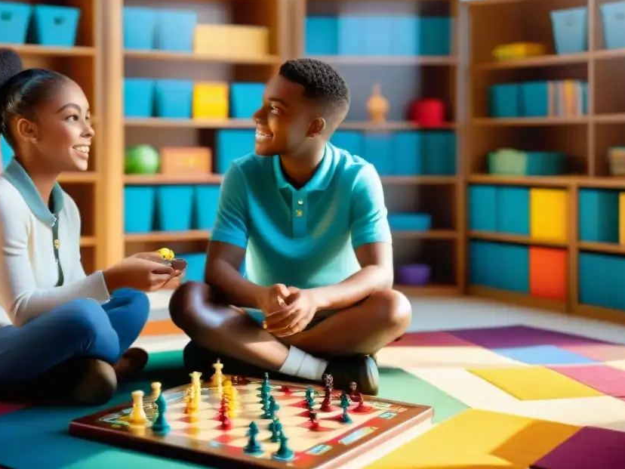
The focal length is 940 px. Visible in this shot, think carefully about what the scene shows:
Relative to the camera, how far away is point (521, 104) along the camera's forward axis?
15.8 feet

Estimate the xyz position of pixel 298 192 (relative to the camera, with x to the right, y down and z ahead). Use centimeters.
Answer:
(-4, -12, 280)

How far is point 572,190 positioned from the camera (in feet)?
14.5

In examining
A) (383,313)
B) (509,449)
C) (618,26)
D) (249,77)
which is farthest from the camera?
(249,77)

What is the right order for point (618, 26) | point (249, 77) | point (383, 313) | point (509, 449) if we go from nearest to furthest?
point (509, 449), point (383, 313), point (618, 26), point (249, 77)

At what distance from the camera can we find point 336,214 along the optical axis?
9.17ft

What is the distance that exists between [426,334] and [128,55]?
85.9 inches

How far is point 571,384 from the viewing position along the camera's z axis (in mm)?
2925

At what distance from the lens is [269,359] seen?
2.64 metres

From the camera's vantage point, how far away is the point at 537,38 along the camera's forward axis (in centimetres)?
499

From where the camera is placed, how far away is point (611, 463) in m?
2.11

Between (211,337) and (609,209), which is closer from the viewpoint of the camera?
(211,337)

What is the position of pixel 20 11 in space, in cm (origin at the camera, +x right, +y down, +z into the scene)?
(-142, -108, 449)

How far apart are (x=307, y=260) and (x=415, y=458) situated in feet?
2.73

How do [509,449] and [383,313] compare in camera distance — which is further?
[383,313]

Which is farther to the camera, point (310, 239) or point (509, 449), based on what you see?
point (310, 239)

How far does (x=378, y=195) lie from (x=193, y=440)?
1016 millimetres

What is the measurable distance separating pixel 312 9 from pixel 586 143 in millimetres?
1661

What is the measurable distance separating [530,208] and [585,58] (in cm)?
76

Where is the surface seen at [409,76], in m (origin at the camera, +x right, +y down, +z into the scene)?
(0.54, -0.88, 5.22)

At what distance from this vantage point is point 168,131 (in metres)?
5.18

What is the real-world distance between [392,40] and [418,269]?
122 centimetres

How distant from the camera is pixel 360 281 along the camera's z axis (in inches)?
103
